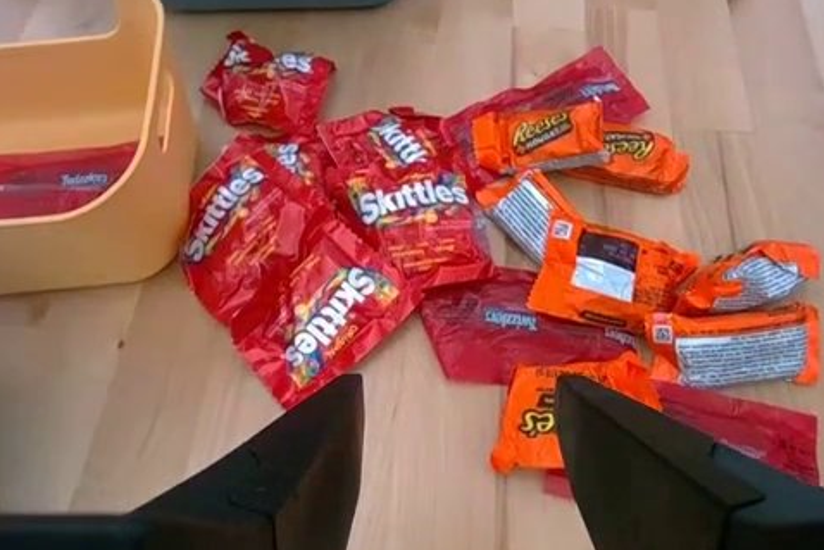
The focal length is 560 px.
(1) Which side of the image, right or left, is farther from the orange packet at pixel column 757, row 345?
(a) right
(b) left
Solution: (b) left
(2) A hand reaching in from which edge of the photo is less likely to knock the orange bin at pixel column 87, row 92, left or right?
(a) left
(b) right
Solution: (b) right
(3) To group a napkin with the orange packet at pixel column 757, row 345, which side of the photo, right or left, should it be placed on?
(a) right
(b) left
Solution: (a) right
